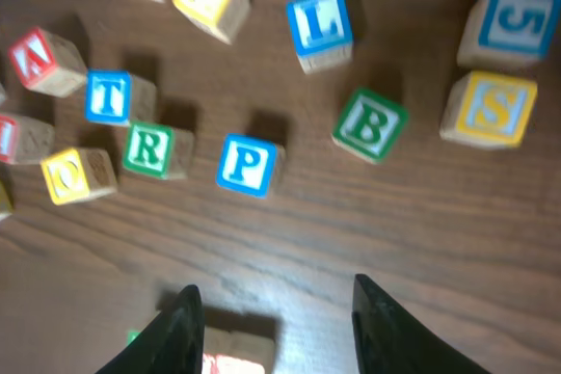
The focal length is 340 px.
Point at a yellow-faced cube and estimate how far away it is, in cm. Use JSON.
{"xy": [69, 176], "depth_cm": 21.6}
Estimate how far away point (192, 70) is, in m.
0.23
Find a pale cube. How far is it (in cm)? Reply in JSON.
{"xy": [237, 348], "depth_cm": 21.1}
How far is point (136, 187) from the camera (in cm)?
23.9
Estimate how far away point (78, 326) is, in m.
0.26
